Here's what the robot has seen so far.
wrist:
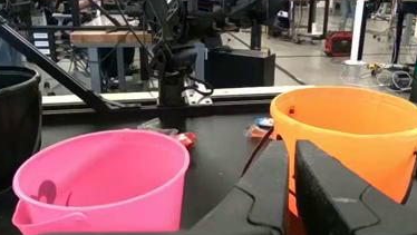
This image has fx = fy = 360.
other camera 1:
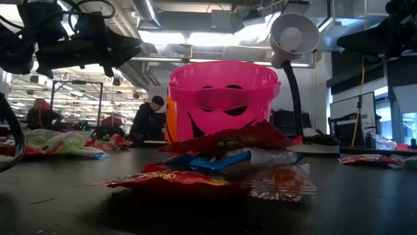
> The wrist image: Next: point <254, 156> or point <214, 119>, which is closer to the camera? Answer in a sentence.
That would be point <254, 156>.
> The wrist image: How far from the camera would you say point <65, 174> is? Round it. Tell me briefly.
Close to 15 inches.
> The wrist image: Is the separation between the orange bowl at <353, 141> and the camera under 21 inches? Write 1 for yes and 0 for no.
1
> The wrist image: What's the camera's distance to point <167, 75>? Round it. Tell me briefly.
Close to 30 inches.
